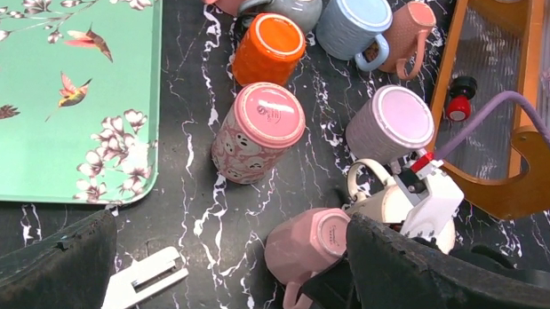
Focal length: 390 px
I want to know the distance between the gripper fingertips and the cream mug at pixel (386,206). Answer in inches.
Roughly 13.2 in.
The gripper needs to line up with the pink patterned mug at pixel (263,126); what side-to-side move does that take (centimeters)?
Roughly 3.2 cm right for the pink patterned mug at pixel (263,126).
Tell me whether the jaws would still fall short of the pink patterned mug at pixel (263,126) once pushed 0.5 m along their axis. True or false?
false
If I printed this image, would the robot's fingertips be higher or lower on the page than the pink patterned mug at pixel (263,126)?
In the image, the robot's fingertips appear lower than the pink patterned mug at pixel (263,126).
